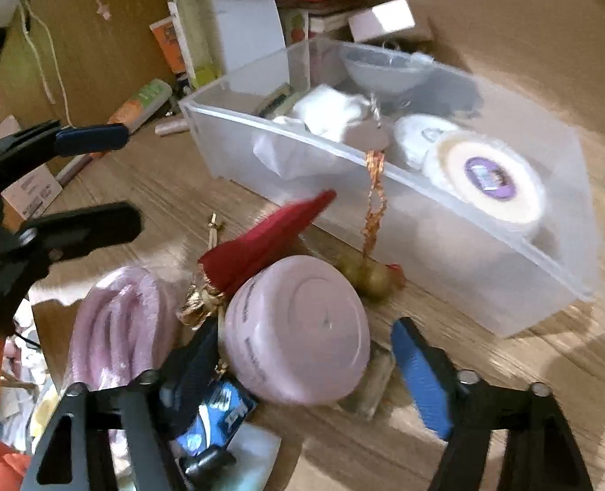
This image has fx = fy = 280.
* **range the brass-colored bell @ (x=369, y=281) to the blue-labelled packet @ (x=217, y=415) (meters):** 0.105
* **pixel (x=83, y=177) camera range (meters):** 0.277
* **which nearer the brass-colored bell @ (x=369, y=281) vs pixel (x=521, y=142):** brass-colored bell @ (x=369, y=281)
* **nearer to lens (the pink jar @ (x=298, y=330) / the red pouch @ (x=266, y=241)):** pink jar
